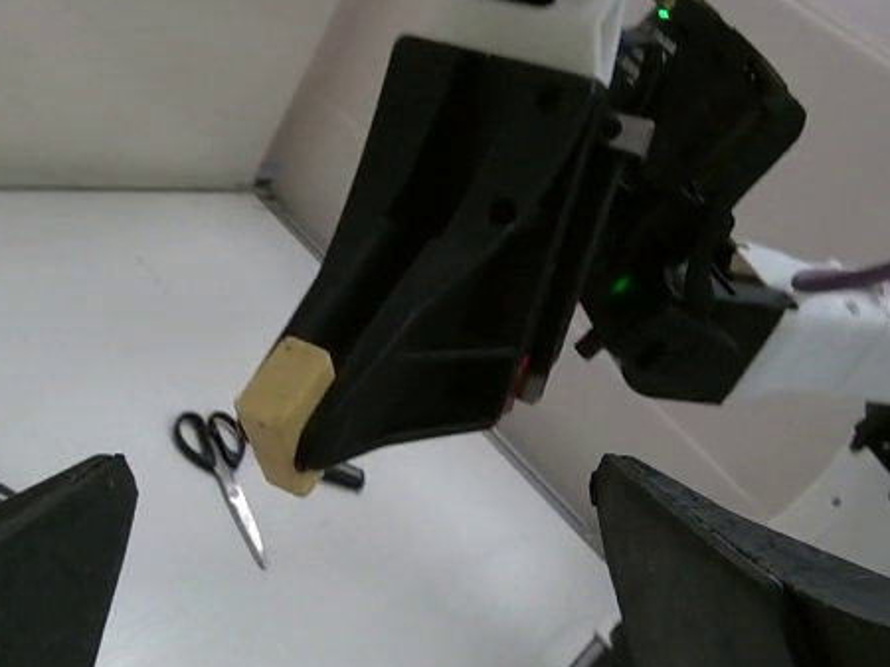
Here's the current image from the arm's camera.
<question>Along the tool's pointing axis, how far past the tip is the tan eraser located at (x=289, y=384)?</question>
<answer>0.9 inches along the approach axis.</answer>
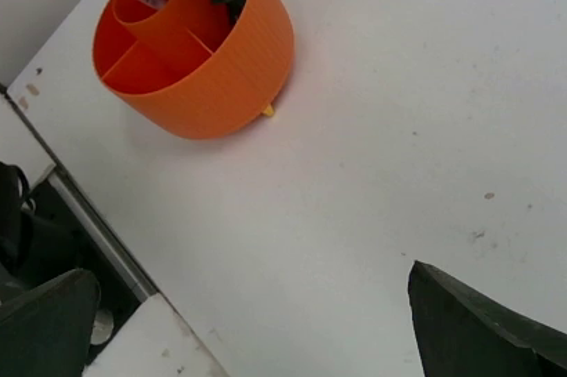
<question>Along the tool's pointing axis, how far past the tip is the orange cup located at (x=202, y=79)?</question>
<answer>8.9 inches along the approach axis.</answer>
